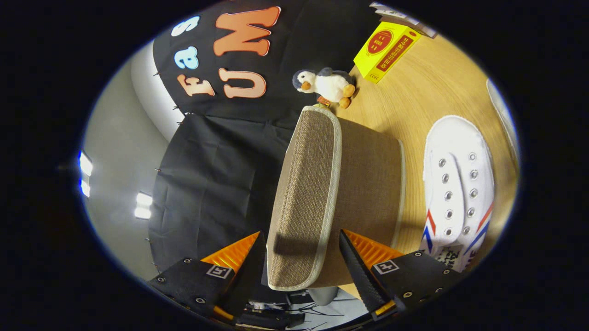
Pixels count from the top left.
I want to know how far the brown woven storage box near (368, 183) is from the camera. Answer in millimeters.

around 175 mm

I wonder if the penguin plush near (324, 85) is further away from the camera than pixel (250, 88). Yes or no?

no

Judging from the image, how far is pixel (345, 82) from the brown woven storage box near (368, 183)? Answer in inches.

around 16.3 in

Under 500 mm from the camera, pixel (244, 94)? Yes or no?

no

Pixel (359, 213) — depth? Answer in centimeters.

around 16.4 cm

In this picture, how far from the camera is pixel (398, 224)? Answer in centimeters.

around 18.3 cm

